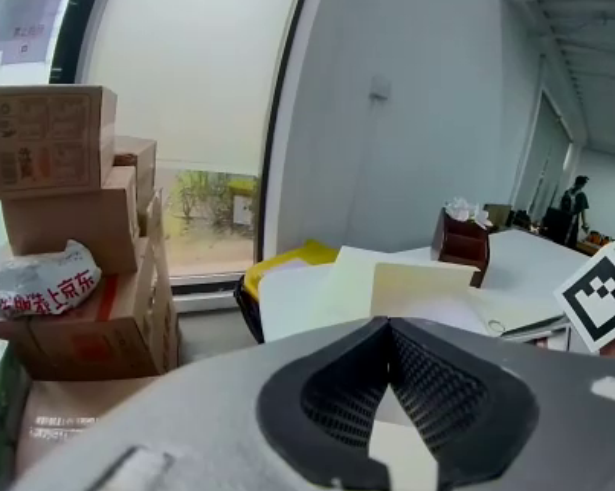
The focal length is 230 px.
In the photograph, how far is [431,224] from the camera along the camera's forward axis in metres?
1.34

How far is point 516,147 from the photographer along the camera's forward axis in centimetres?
139.8

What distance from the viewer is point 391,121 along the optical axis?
2.991 feet

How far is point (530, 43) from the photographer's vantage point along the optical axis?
0.89 metres

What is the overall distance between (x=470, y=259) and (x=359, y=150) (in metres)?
0.72

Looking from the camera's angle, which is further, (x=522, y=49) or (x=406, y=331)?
(x=522, y=49)

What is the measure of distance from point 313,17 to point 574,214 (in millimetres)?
3863

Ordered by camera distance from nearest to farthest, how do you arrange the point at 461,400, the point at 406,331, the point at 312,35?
1. the point at 461,400
2. the point at 406,331
3. the point at 312,35

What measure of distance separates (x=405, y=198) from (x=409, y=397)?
1215 millimetres

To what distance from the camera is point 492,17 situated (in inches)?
28.21

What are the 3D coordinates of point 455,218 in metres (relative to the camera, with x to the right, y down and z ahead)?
(0.315, -0.051, 0.425)

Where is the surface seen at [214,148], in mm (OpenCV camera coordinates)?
(-451, -429, 1041)

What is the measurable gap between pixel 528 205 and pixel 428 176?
2.96 meters

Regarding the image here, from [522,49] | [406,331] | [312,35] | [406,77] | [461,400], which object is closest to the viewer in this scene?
[461,400]

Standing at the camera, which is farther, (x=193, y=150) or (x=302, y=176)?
(x=193, y=150)

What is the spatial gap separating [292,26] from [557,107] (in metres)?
3.78

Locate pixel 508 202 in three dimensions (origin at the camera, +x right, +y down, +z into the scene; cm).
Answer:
(200.2, -38.8, 171.3)

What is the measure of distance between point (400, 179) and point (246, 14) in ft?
3.60

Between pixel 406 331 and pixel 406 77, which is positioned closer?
pixel 406 331

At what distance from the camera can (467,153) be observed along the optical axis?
1180mm

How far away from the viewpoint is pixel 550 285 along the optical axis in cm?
36.1

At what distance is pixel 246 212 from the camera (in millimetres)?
1295

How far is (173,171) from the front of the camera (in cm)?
106.1
